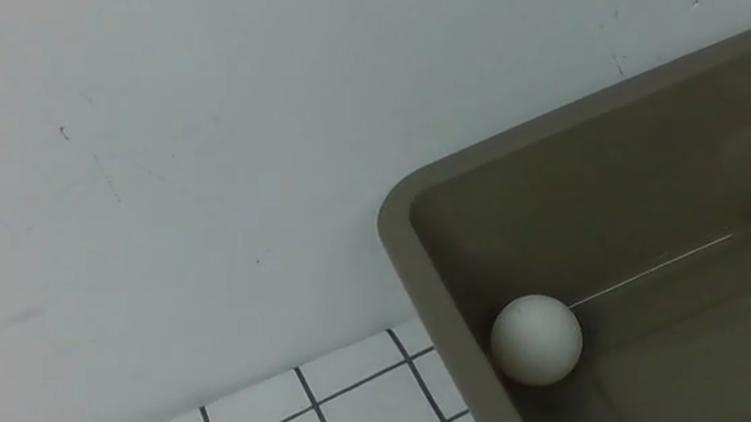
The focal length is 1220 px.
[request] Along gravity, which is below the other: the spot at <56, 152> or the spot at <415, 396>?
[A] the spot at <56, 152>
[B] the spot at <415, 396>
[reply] [B]
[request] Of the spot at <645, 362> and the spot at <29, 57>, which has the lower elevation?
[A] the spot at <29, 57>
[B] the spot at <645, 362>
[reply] [B]
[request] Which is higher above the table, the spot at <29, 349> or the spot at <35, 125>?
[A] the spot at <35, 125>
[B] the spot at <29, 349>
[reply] [A]
